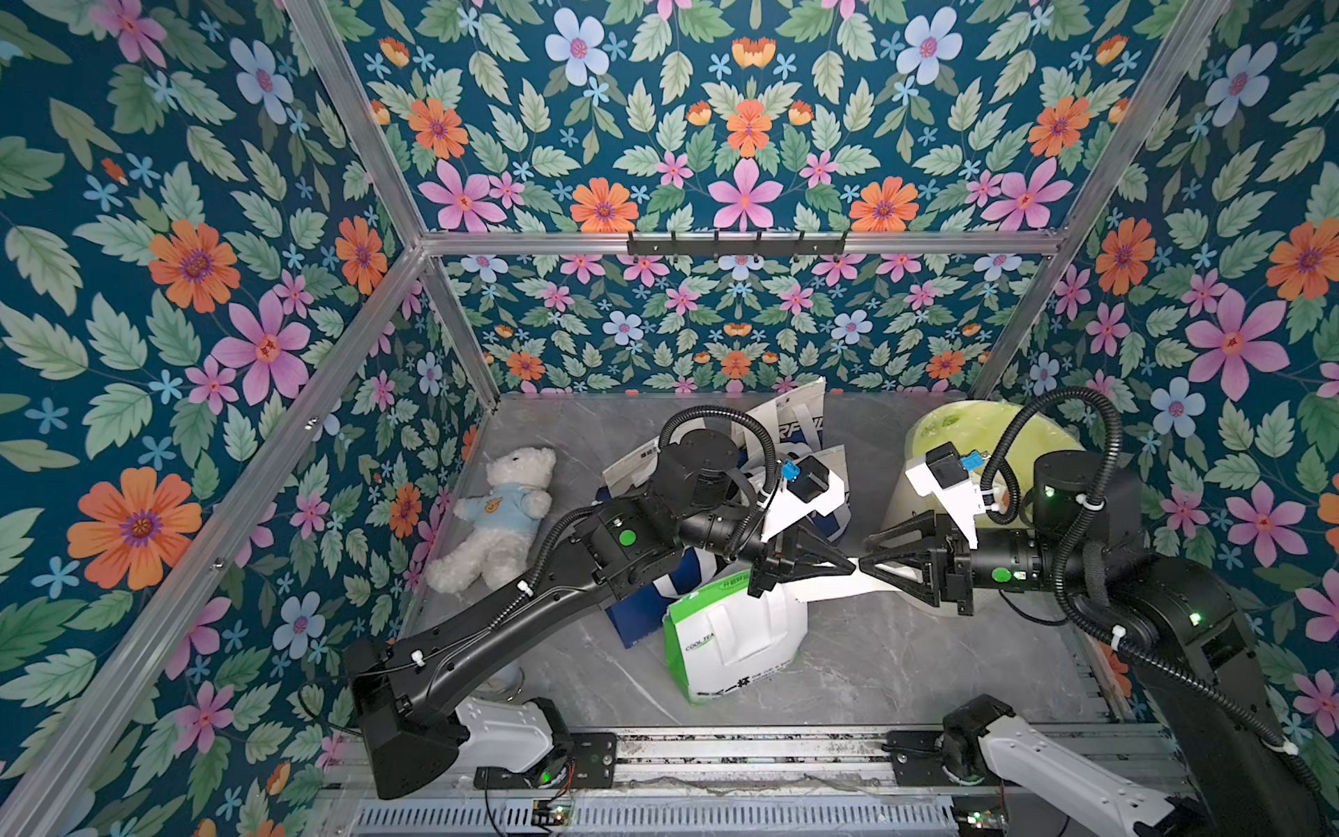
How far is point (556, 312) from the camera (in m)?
1.09
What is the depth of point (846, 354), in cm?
118.0
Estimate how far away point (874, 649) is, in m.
0.86
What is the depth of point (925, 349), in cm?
116.8
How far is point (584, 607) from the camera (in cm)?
45.0
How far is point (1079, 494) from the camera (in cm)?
40.1
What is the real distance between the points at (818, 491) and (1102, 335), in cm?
75.9
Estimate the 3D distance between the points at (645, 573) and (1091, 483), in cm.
37.1
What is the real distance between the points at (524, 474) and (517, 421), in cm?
25.2
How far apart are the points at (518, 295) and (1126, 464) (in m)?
1.15
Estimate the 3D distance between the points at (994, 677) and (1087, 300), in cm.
68.0
